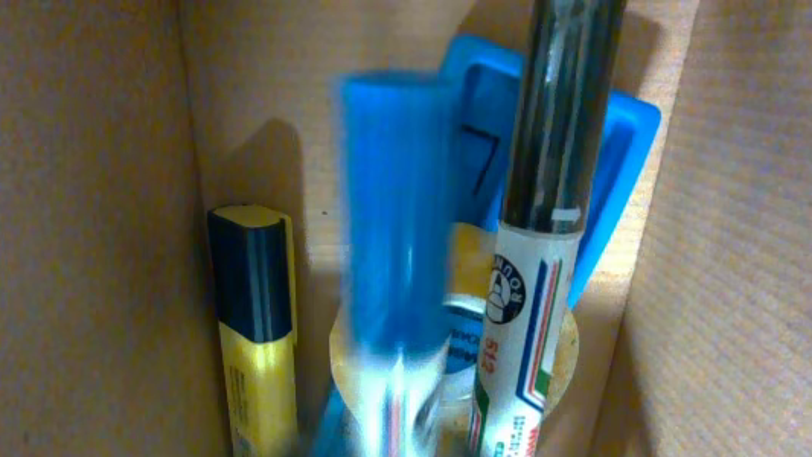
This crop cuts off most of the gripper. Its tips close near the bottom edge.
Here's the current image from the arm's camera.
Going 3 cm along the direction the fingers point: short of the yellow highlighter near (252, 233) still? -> yep
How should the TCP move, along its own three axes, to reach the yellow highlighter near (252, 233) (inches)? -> left 1.4 in / up 1.1 in / forward 1.9 in
